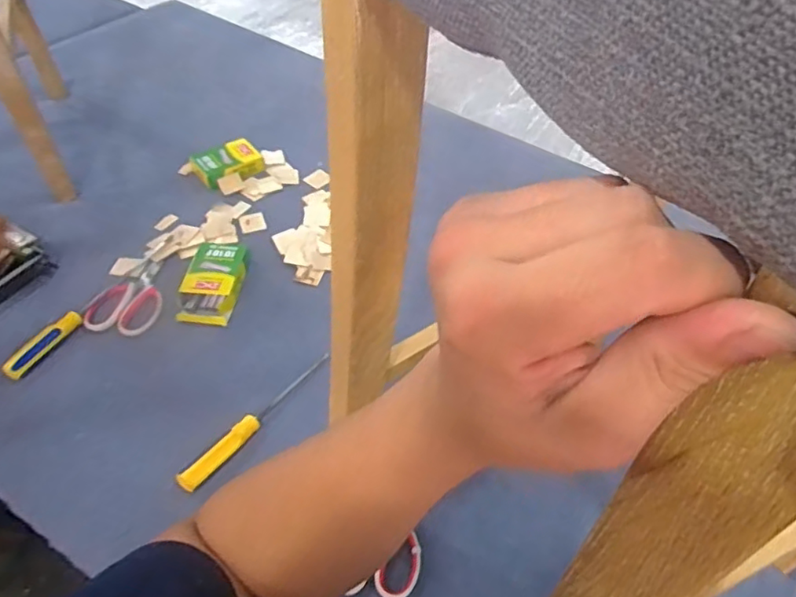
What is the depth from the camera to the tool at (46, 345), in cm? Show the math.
Edges: (5, 376), (77, 312)
Actual size parallel to the image plane ≈ 13.4 cm
Apparent size = sqrt((77 - 5)^2 + (376 - 312)^2) = 96 px
Focal length ≈ 590 px
Distance = focal length * actual size / apparent size = 590 * 13.4 / 96 = 82.4 cm
